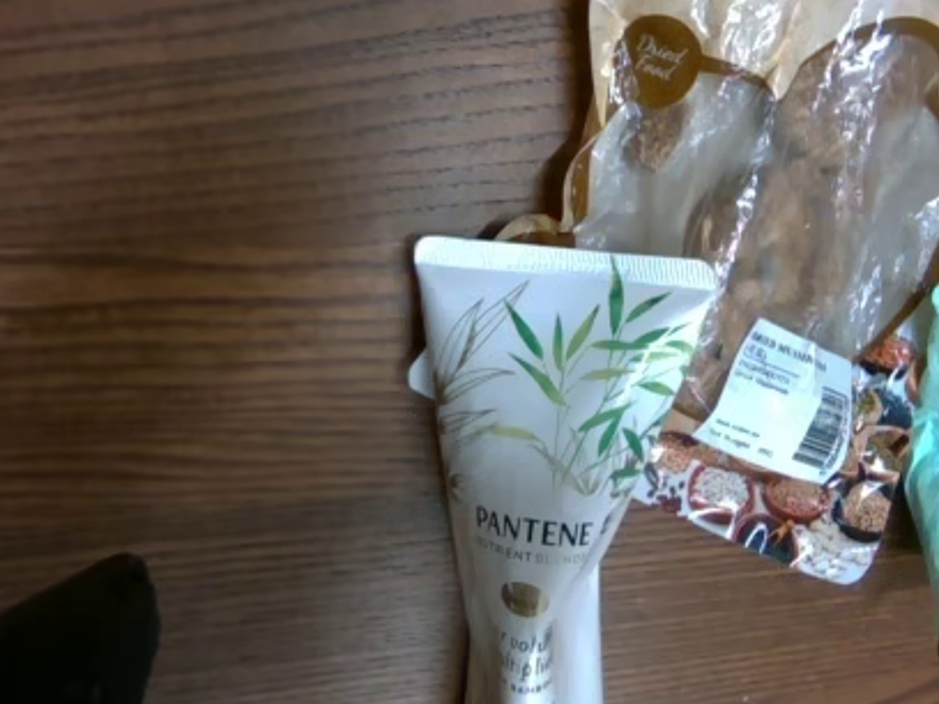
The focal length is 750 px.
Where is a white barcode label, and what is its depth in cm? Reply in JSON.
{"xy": [776, 424], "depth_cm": 21.8}
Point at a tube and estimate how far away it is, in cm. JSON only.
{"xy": [562, 325], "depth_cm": 20.0}
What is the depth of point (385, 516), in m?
0.226
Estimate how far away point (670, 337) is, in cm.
20.3
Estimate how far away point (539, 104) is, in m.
0.216
